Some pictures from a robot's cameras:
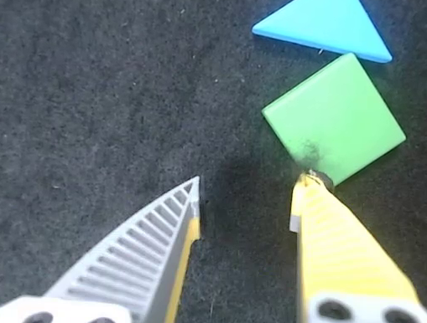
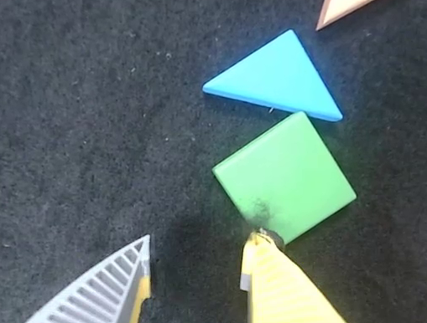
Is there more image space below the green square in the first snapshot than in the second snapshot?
yes
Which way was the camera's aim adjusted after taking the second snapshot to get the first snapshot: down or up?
down
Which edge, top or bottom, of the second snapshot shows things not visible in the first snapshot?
top
